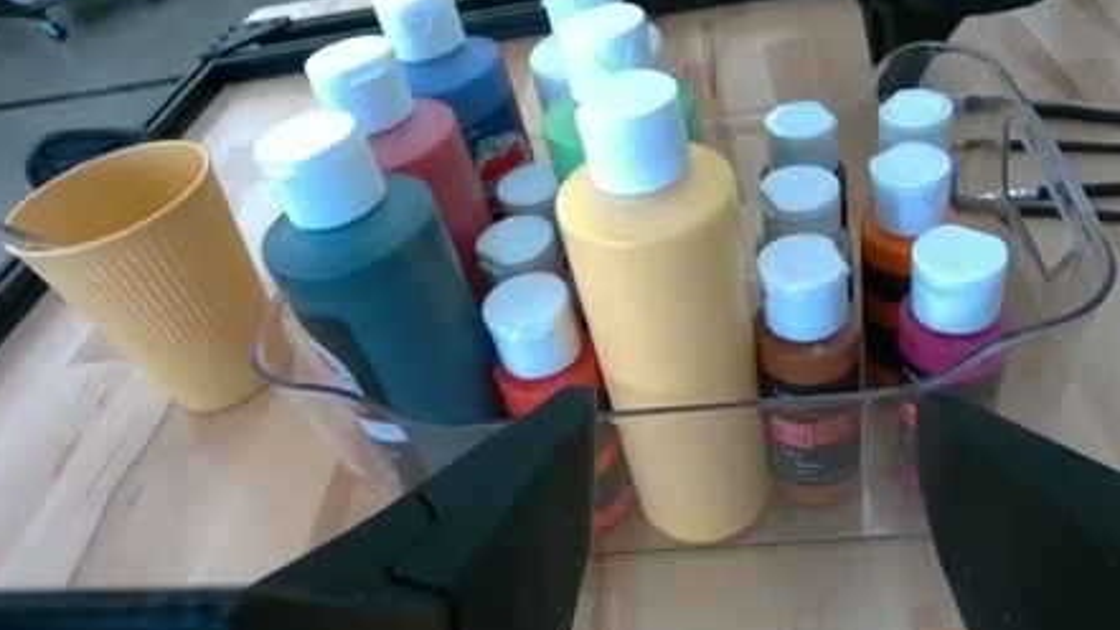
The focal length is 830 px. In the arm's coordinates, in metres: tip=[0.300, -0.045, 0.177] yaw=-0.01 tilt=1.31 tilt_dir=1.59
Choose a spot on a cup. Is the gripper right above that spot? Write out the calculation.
Cup: at (153, 270)
Where the gripper would land: below the picture
Gap right in the picture ≈ -0.238 m
Gap up in the picture ≈ 0.195 m
Picture right, in the arm's axes = (cos(yaw), sin(yaw)) = (cos(-0.01), sin(-0.01)) = (1.000, -0.010)
Picture up, in the arm's axes = (-sin(yaw), cos(yaw)) = (0.010, 1.000)
Move = gap right × picture right + gap up × picture up = -0.238 × (1.000, -0.010) + 0.195 × (0.010, 1.000) = (-0.236, 0.197) m
New position = tip + move = (0.300, -0.045) + (-0.236, 0.197) = (0.064, 0.152) m
Length of the move = √((-0.236)² + 0.197²) = 0.307 m
Lined up (within 0.02 m)? 0.307 ≥ 0.02, so no
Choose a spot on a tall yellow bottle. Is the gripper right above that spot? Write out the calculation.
Tall yellow bottle: at (651, 217)
Where the gripper would land: below the picture
Gap right in the picture ≈ -0.022 m
Gap up in the picture ≈ 0.100 m
Picture right, in the arm's axes = (cos(yaw), sin(yaw)) = (cos(-0.01), sin(-0.01)) = (1.000, -0.010)
Picture up, in the arm's axes = (-sin(yaw), cos(yaw)) = (0.010, 1.000)
Move = gap right × picture right + gap up × picture up = -0.022 × (1.000, -0.010) + 0.100 × (0.010, 1.000) = (-0.021, 0.100) m
New position = tip + move = (0.300, -0.045) + (-0.021, 0.100) = (0.279, 0.055) m
Length of the move = √((-0.021)² + 0.100²) = 0.102 m
Lined up (within 0.02 m)? 0.102 ≥ 0.02, so no
